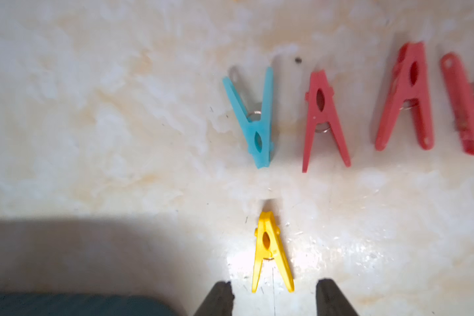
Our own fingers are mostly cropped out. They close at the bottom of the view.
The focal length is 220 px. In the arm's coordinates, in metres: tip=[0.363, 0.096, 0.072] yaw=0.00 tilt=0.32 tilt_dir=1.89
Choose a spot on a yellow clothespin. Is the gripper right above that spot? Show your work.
Yellow clothespin: at (269, 248)
Where the gripper would land: (279, 240)
Error right in the picture ≈ -0.007 m
Error up in the picture ≈ -0.006 m
Picture right, in the arm's axes = (cos(yaw), sin(yaw)) = (cos(0.00), sin(0.00)) = (1.000, 0.000)
Picture up, in the arm's axes = (-sin(yaw), cos(yaw)) = (0.000, 1.000)
Move = error right × picture right + error up × picture up = -0.007 × (1.000, 0.000) + (-0.006) × (0.000, 1.000) = (-0.007, -0.006) m
Goal = tip + move = (0.363, 0.096) + (-0.007, -0.006) = (0.356, 0.090) m
Length of the move = √((-0.007)² + (-0.006)²) = 0.009 m
Lined up (within 0.02 m)? 0.009 < 0.02, so yes
